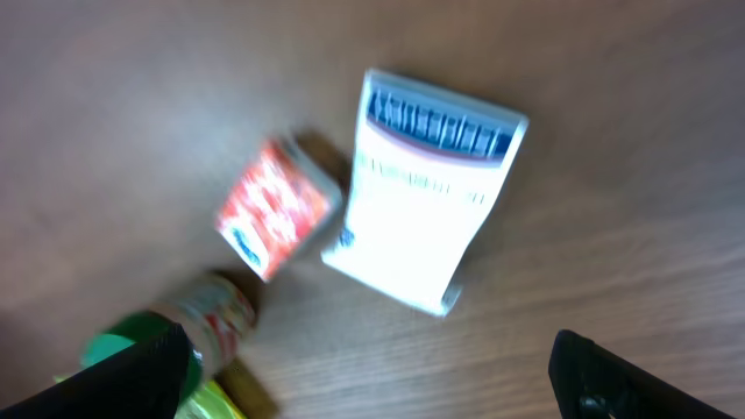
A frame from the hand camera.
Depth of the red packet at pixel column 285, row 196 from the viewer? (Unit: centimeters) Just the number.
21.3
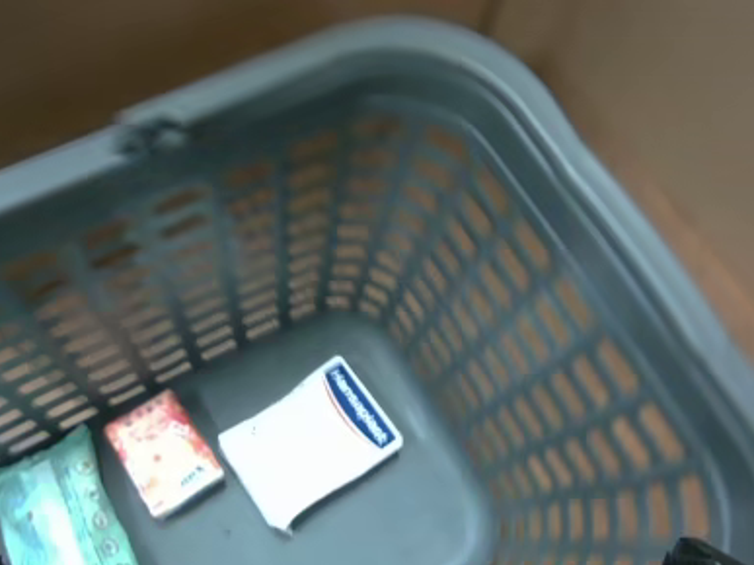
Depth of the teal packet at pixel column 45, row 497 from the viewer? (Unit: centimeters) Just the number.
41.0
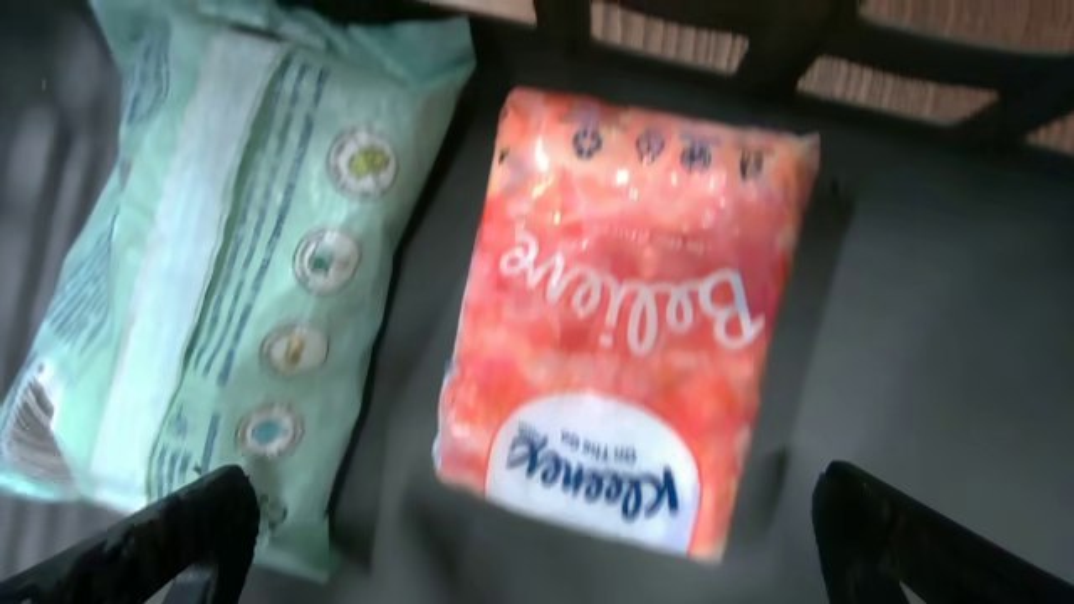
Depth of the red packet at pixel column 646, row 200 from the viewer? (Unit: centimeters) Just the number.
8.5
